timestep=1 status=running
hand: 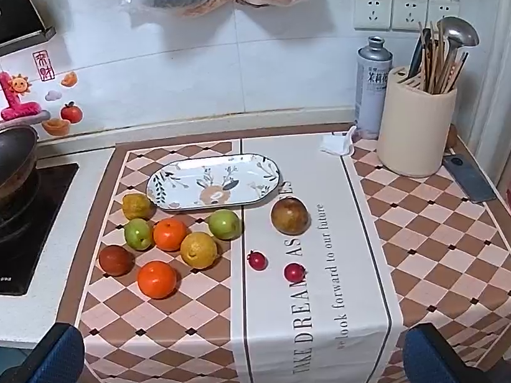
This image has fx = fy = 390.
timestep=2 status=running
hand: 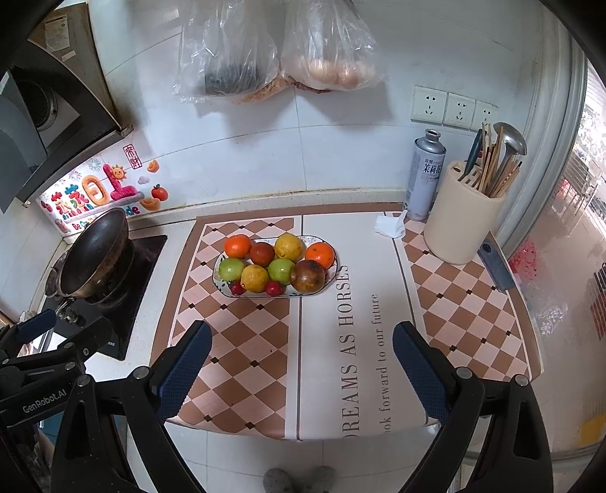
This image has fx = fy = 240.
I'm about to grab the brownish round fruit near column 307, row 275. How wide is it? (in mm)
About 70 millimetres across.
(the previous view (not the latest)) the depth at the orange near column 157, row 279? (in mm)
It's about 621 millimetres away.
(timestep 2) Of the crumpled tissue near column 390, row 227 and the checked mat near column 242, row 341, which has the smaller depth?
The checked mat.
